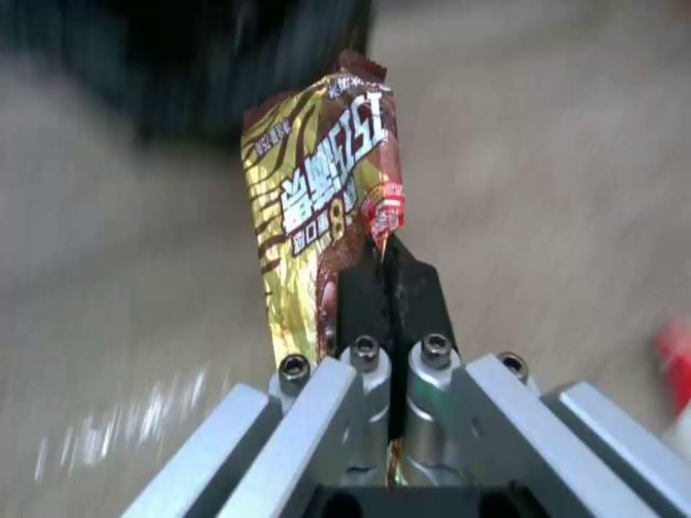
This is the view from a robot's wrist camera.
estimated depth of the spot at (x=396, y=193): 143 millimetres
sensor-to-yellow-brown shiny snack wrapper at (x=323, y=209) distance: 163 millimetres
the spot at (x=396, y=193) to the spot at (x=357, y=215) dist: 20 millimetres
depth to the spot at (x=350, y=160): 153 millimetres
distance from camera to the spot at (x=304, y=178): 167 millimetres
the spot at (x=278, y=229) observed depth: 175 millimetres
